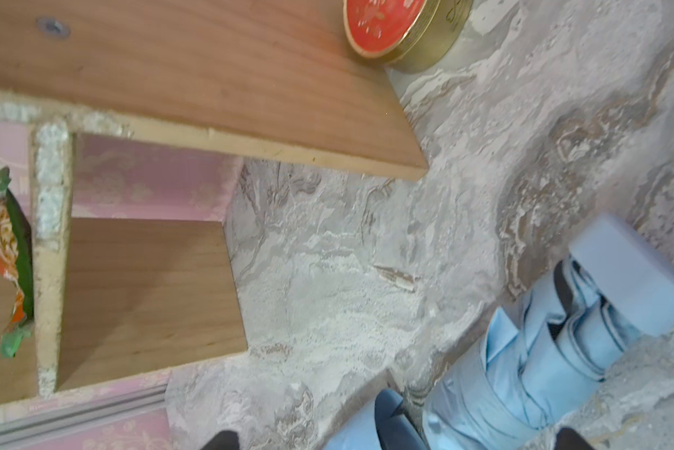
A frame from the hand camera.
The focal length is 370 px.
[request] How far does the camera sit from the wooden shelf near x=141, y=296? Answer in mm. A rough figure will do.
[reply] 469
